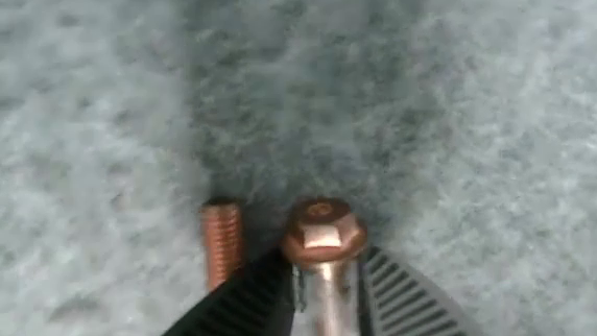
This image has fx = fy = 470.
What is the length of the copper bolt at (221, 216) at its widest or tallest, whichever is longer?

1.7 cm

please estimate depth for the copper bolt at (221, 216)

9.9 cm

